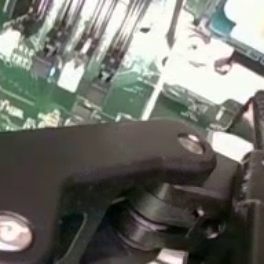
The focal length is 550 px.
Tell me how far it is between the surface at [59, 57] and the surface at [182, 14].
Around 45 millimeters, point to point.
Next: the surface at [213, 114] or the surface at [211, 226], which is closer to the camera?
The surface at [211, 226] is nearer the lens.
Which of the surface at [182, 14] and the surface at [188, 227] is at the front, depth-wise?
Looks like the surface at [188, 227].
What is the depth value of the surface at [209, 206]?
Depth: 112 millimeters.
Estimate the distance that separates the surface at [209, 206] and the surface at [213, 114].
107 millimeters
